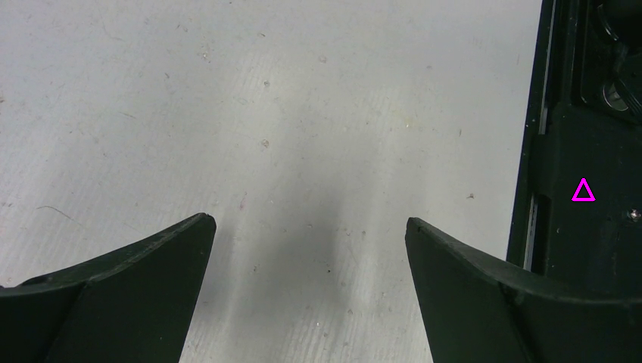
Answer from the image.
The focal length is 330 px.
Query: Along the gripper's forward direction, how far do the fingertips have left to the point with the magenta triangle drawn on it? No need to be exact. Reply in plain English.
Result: Looking down the gripper's axis, the fingertips are behind the point with the magenta triangle drawn on it by 88 mm.
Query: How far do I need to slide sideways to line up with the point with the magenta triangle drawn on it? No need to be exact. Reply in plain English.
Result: To be in line with the point with the magenta triangle drawn on it, the fingertips should slide 223 mm to the right.
